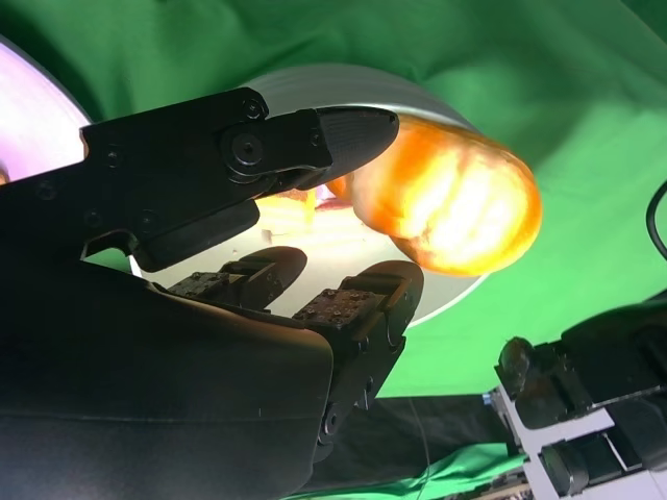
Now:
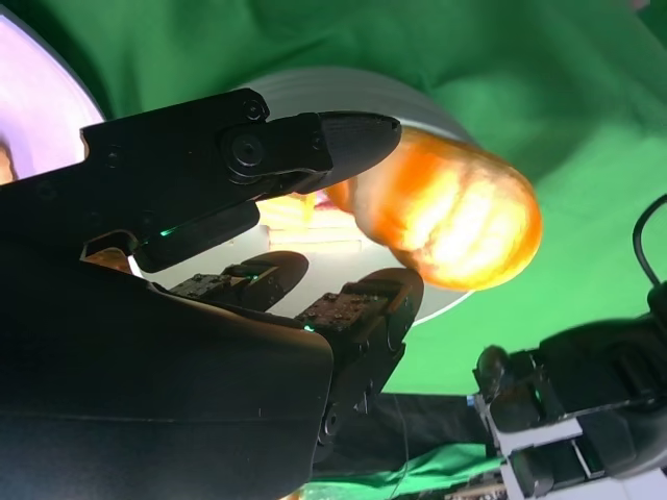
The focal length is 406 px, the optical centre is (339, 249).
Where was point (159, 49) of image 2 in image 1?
[150, 61]
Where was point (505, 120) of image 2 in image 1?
[499, 107]
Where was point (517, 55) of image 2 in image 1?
[505, 41]
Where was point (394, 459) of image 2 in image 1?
[415, 465]
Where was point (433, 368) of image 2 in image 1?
[446, 367]
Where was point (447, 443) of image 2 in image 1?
[468, 444]
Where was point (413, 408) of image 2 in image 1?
[429, 412]
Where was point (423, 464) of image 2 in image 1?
[445, 467]
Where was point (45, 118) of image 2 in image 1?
[41, 139]
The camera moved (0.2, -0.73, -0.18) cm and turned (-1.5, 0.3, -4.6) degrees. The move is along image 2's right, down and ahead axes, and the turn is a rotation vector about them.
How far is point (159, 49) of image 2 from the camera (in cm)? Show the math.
Same point in image 1: (150, 61)
Lens distortion: small
Without the rotation = (150, 61) rotated by (1.5, -0.3, 4.6) degrees = (161, 33)
Disparity in y = 33 - 49 = -16 px
Pixels from centre = 33 - 249 = -216 px
Depth = (focal length · move down - pixels from centre · move ahead) / disparity = (406 · (-0.73) - (-216) · (-0.18)) / (-16) = (-296.38 - 38.88) / (-16) = -335.26 / (-16) = 21.0 cm
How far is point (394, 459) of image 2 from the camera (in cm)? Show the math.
Same point in image 1: (415, 465)
Lens distortion: small
Without the rotation = (415, 465) rotated by (1.5, -0.3, 4.6) degrees = (395, 457)
Disparity in y = 457 - 459 = -2 px, too small to triangulate
Depth by eye ≈ 97.8 cm
